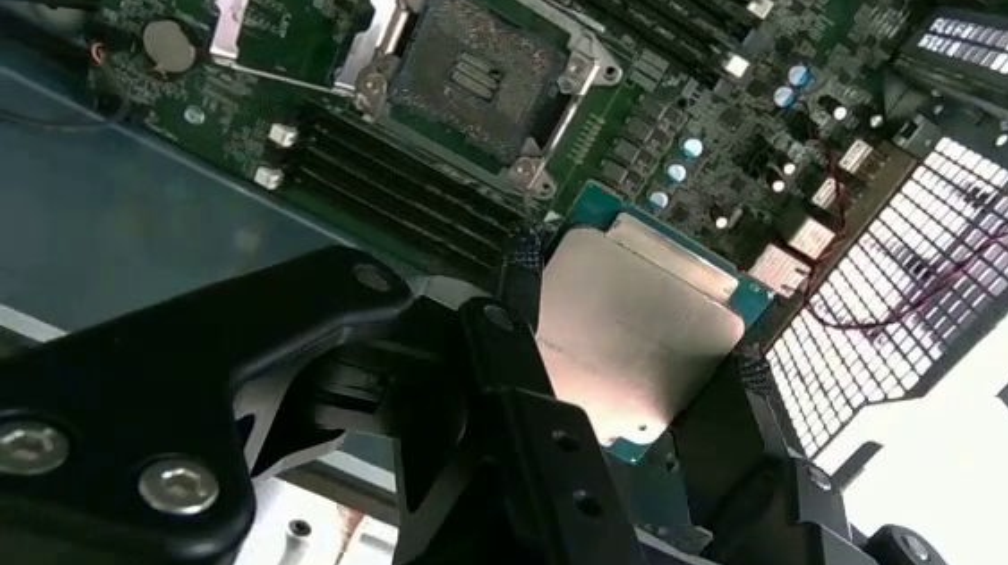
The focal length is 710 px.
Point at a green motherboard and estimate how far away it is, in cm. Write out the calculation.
Location: (432, 102)
Opposite edges: (138, 118), (879, 118)
Size in pixels = 879 - 138 = 741 px
Physical size ≈ 31.5 cm
Distance from the camera = focal length * physical size / size in pixels = 710 * 31.5 / 741 = 30.2 cm
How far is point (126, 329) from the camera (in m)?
0.076
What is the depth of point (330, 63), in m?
0.290
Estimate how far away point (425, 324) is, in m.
0.110
